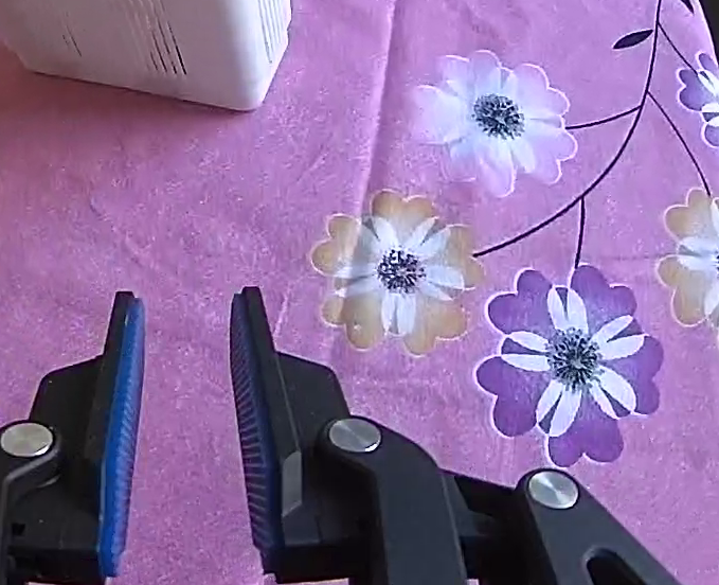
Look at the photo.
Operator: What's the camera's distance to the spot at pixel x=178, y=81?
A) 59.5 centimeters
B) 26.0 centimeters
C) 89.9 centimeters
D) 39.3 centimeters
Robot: B
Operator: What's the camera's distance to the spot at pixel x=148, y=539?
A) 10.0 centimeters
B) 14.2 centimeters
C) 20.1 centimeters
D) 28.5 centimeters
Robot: C
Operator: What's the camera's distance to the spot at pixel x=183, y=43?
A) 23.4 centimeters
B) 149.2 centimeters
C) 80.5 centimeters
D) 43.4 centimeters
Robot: A
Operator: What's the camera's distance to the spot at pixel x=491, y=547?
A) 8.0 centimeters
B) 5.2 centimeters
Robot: A
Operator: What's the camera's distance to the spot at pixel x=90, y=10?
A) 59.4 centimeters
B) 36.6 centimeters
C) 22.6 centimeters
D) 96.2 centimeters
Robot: C
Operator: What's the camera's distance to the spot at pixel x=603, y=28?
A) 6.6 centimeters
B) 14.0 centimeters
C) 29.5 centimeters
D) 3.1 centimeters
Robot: C
